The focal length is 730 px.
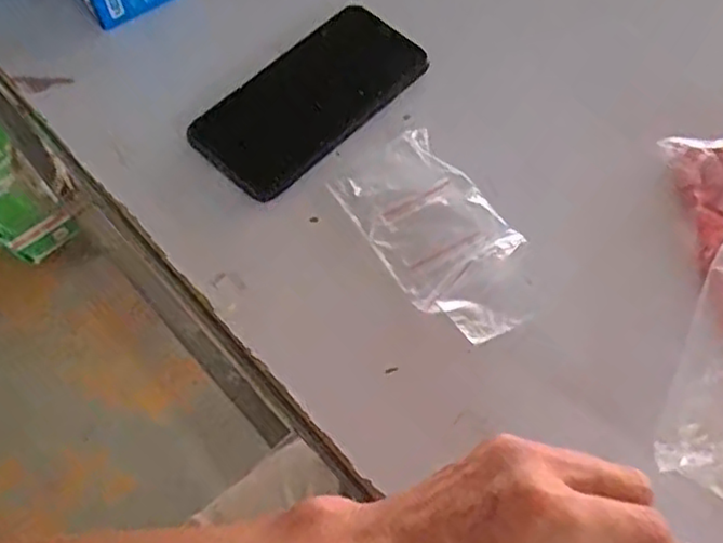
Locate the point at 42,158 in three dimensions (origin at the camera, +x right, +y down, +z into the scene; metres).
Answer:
(-0.495, -0.175, 1.146)

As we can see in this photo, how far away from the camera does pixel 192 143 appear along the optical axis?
1.573 feet

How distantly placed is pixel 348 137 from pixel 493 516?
28.7 centimetres

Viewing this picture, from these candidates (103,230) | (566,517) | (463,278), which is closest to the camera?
(566,517)

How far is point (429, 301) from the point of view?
0.42 meters

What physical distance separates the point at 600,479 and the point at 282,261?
230 millimetres

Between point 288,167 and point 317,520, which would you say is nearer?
point 317,520

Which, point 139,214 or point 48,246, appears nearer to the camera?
point 139,214

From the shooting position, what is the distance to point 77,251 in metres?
1.36

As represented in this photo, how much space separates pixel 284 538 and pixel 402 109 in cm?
29.7

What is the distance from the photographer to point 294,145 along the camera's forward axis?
480 millimetres

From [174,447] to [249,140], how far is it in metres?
0.97

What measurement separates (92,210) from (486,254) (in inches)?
39.95

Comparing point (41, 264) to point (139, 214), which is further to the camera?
point (41, 264)

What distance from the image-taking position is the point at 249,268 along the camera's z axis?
43.8cm

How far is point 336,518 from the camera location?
0.992 feet

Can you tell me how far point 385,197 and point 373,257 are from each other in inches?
1.69

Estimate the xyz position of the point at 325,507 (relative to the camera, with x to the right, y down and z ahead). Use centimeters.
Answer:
(-1.5, 9.9, 30.6)

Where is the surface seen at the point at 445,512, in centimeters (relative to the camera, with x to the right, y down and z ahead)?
(3.2, 9.0, 27.2)

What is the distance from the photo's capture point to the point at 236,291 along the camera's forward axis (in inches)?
16.99

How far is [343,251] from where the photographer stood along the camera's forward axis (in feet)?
1.45

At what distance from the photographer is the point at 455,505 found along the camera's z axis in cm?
27.1

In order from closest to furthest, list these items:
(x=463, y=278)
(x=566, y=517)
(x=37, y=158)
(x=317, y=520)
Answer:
(x=566, y=517)
(x=317, y=520)
(x=463, y=278)
(x=37, y=158)
